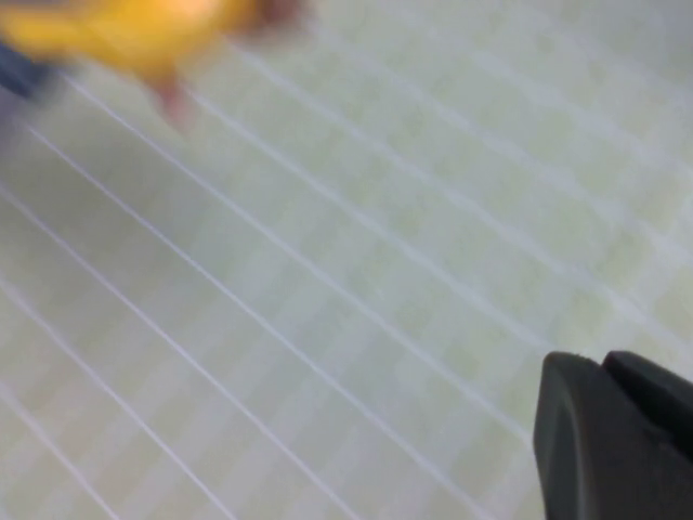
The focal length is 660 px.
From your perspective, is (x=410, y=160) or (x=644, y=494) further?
(x=410, y=160)

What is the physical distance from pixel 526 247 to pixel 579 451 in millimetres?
362

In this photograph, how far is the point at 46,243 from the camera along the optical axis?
1.629ft

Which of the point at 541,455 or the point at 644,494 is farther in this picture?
the point at 541,455

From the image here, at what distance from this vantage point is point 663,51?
0.468 meters

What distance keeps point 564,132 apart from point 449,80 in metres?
0.093

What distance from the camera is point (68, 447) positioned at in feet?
1.421

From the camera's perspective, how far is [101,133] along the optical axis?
52.5 centimetres

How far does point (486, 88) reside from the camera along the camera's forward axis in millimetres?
482

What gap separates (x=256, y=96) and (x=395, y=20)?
0.126 metres

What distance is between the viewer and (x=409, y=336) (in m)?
0.420

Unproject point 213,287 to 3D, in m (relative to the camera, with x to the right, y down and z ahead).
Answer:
(-0.090, 0.009, 0.458)

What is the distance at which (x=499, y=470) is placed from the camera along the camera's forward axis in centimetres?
38.0

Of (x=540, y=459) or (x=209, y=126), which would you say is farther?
(x=209, y=126)

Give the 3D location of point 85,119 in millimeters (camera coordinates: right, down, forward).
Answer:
(-207, -125, 533)

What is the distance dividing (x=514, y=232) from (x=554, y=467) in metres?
0.346

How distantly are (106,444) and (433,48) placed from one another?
1.205 ft

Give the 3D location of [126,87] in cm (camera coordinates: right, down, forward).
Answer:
(-17.6, -15.2, 53.7)

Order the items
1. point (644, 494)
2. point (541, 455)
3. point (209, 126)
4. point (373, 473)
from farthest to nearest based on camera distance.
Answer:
1. point (209, 126)
2. point (373, 473)
3. point (541, 455)
4. point (644, 494)

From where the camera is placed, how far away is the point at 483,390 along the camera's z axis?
399 mm

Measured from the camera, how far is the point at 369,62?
509mm

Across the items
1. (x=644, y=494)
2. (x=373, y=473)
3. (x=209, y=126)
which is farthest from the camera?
(x=209, y=126)

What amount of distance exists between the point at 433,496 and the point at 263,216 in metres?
0.222
